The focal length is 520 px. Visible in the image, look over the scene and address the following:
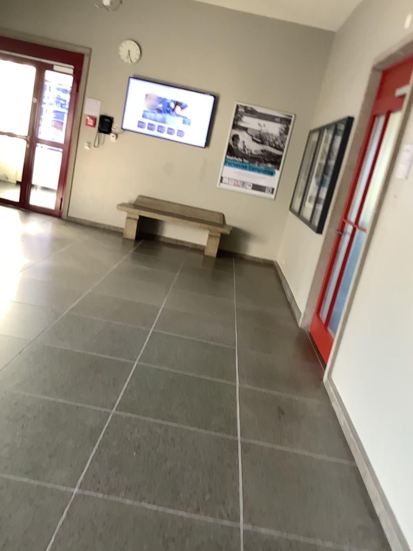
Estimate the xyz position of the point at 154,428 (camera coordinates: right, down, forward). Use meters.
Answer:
(-0.27, 0.79, 2.68)

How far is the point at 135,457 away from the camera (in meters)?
2.39

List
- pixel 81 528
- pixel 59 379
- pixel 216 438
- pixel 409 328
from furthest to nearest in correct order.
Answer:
pixel 59 379 → pixel 216 438 → pixel 409 328 → pixel 81 528

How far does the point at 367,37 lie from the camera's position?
484 centimetres

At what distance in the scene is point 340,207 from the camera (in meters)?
4.67

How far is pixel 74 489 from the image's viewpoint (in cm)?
209

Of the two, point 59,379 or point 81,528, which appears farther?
point 59,379

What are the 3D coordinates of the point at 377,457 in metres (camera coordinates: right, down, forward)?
(0.85, 0.90, 2.56)

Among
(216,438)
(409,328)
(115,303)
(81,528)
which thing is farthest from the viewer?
(115,303)

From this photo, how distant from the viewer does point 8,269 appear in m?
4.81

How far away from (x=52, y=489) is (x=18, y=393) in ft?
2.58

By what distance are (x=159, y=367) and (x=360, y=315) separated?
1352 mm

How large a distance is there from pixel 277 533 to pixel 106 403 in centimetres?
116

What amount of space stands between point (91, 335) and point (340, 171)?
2802 mm

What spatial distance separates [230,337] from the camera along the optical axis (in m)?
4.33

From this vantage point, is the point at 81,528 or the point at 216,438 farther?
the point at 216,438

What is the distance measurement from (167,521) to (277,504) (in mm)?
537

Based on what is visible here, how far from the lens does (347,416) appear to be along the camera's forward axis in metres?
3.12

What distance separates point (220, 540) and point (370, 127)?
3.45 m

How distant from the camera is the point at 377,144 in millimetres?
4040

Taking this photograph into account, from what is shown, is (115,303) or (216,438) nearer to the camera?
(216,438)

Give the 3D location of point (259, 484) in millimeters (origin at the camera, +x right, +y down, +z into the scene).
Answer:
(250, 973, 2398)

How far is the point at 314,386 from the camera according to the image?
3674mm
